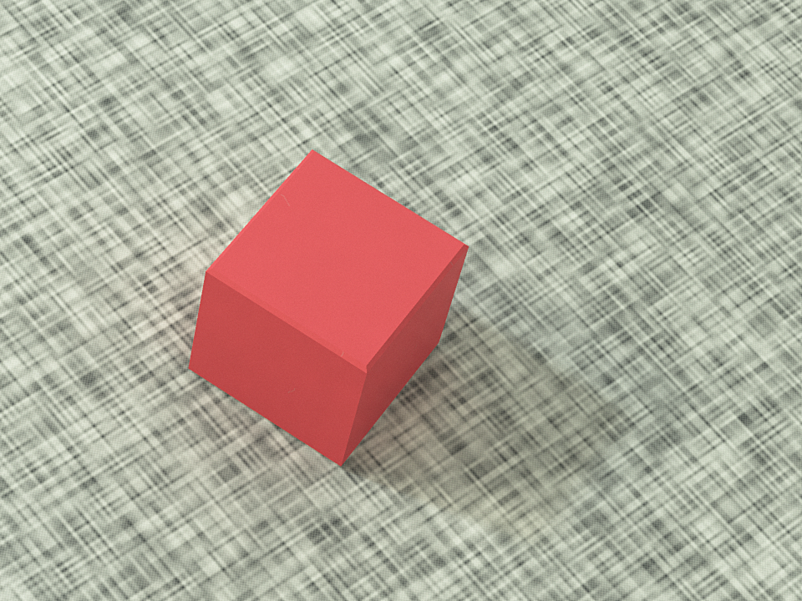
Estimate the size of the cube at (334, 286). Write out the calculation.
Actual size ≈ 8.0 cm
Edge pixels: (255, 411), (391, 199)
Size in the image = √((391 - 255)² + (411 - 199)²) = 252 px
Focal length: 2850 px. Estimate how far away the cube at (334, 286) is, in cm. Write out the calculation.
Depth = focal length · actual size / size in the image = 2850 · 8.0 / 252 = 90.5 cm
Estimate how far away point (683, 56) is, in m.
1.006
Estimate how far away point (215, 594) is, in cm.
86.2
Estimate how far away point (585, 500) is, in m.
0.900
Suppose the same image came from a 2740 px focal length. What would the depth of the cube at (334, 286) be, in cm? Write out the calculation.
Depth = focal length · actual size / size in the image = 2740 · 8.0 / 252 = 87.0 cm
